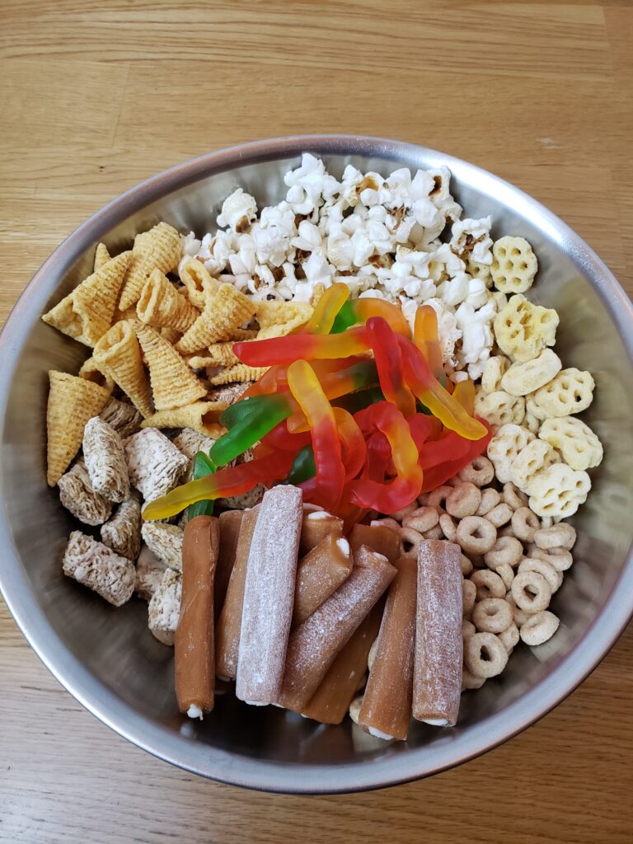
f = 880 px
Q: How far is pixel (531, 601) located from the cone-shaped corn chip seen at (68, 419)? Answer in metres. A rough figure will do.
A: Around 0.15 m.
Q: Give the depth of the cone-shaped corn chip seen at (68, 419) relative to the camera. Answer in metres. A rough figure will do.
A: It's about 0.27 m away.
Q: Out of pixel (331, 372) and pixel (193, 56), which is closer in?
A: Pixel (331, 372) sits closer.
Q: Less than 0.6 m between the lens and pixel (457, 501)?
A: Yes.
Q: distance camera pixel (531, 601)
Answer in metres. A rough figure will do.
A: 0.26 m from the camera.
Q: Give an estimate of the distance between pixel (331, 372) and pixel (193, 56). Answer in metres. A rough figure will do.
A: Somewhere around 0.19 m.
